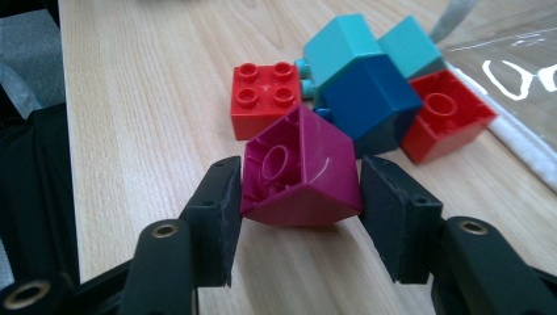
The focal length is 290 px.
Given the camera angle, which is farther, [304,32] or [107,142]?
[304,32]

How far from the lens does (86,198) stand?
0.124 metres

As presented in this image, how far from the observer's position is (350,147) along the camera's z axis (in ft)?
0.316

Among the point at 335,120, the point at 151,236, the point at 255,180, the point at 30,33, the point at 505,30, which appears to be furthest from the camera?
the point at 30,33

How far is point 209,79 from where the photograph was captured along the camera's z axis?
162mm

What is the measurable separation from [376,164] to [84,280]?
0.112 meters

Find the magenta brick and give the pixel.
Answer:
[301,172]

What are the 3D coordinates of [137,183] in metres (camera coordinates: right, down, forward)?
(-0.063, 0.011, 0.128)

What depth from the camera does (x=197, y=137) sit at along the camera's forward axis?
0.462 feet

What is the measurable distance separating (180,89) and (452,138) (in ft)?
0.444

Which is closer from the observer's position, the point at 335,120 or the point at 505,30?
the point at 335,120

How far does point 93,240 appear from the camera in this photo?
0.114 metres

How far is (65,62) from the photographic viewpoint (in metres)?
0.172

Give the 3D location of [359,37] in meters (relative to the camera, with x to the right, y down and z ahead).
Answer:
(0.037, -0.055, 0.131)

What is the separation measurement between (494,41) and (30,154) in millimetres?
323

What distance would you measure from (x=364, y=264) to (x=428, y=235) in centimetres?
4.5

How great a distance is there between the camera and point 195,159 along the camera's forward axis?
0.134 m

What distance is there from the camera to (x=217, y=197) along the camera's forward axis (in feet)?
0.237
